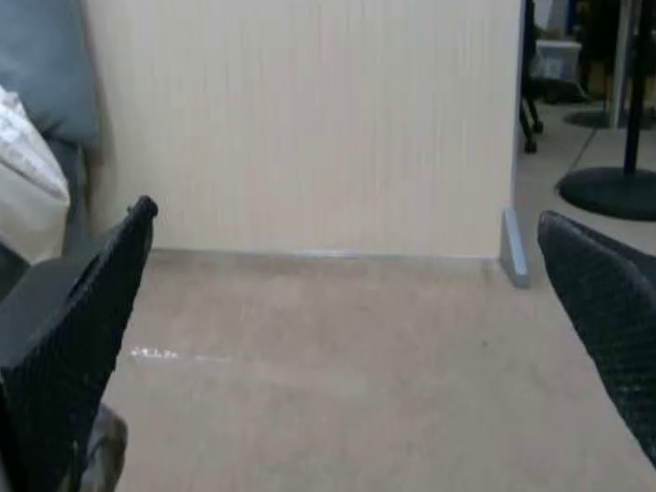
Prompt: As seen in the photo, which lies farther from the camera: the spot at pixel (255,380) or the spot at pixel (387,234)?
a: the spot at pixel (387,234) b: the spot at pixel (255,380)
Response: a

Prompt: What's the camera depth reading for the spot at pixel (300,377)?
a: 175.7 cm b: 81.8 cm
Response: b

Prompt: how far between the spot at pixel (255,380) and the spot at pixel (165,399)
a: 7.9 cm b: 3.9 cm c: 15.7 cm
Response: c

